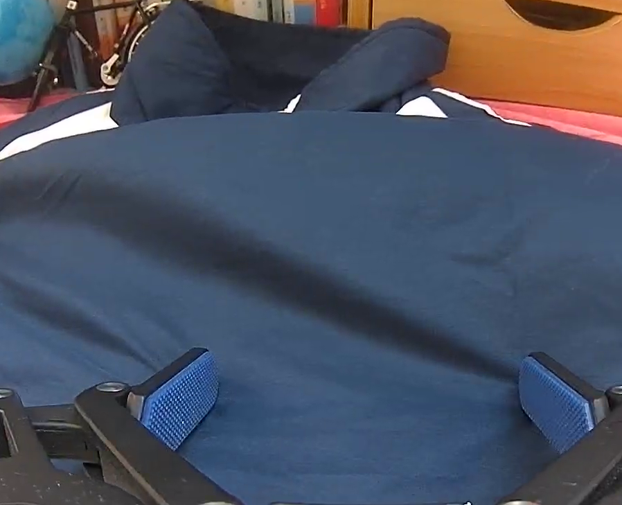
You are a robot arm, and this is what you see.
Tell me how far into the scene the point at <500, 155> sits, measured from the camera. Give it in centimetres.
19.0 cm.

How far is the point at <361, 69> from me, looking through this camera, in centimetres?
23.6 cm.

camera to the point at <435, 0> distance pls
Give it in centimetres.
26.8 cm.

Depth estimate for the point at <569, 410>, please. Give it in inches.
3.6 in.

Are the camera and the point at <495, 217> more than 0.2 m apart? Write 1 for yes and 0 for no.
0

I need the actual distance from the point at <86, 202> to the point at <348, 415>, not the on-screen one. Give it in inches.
5.2 in.

